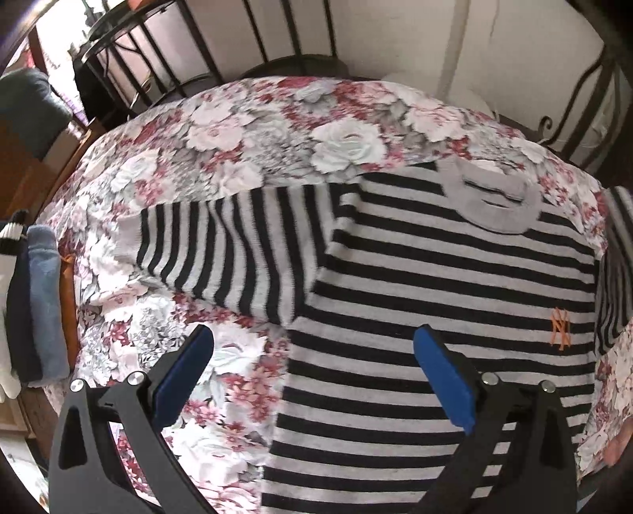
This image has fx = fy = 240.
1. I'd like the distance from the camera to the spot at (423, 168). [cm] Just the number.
23.8
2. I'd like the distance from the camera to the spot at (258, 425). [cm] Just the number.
18.0
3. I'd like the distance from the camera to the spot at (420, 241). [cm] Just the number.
21.8
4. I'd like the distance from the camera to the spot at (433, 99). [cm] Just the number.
28.5
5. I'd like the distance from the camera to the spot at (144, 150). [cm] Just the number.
29.2
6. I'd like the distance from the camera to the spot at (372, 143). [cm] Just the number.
26.7
